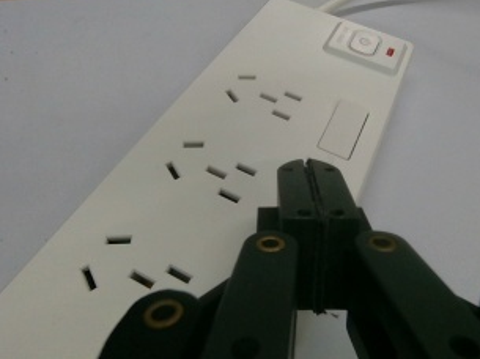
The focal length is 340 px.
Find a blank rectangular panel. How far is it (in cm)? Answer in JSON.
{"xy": [342, 126], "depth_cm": 14.5}
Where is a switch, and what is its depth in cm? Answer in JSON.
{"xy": [362, 41], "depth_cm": 17.4}
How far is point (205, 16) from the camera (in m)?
0.220
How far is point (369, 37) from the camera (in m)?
0.177
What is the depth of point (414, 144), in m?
0.176
